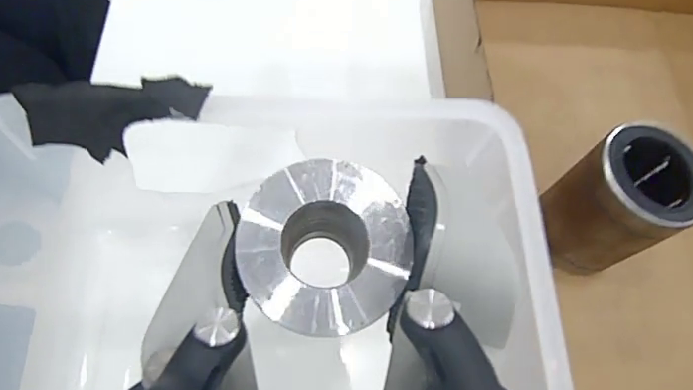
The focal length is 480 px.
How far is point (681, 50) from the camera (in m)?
0.319
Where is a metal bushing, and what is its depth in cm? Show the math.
Pixel: (380, 233)
Opposite edges: (323, 158), (323, 336)
Size in pixels = 336 - 158 = 178 px
Real size ≈ 4.2 cm
Distance = focal length * real size / size in pixels = 480 * 4.2 / 178 = 11.3 cm
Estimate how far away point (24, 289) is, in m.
0.194
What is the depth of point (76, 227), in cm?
23.8
